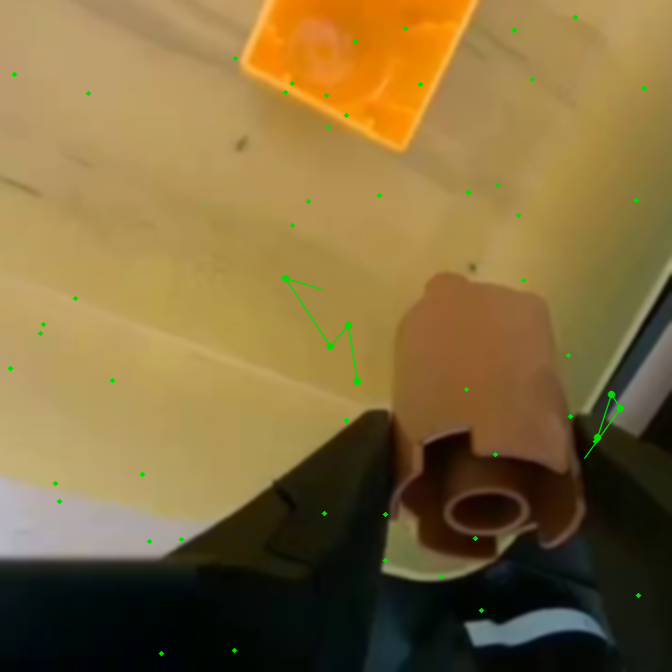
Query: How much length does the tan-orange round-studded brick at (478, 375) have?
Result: 48 millimeters
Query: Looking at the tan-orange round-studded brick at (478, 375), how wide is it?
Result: 29 millimeters
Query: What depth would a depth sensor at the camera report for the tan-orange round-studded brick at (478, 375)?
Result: 99 millimeters
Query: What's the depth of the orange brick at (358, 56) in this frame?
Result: 155 millimeters
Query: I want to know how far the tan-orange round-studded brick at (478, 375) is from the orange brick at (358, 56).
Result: 99 millimeters
